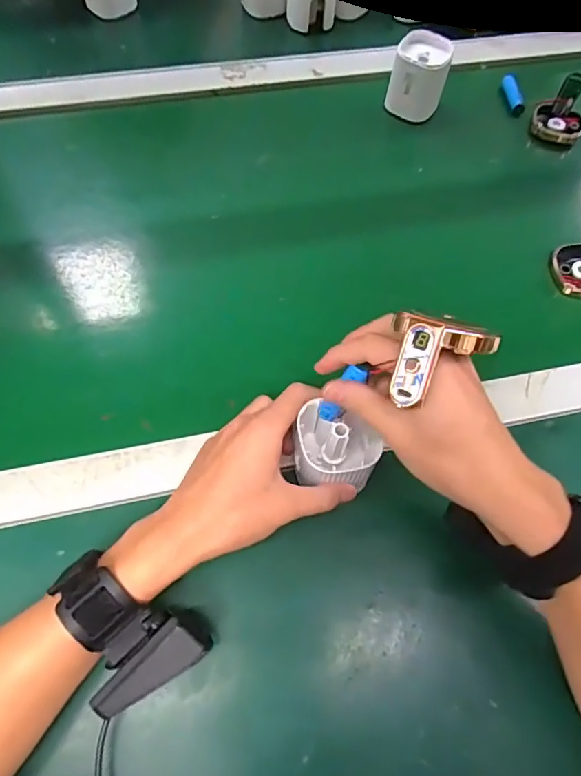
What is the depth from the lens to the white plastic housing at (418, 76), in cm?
56.0
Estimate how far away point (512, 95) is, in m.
0.587
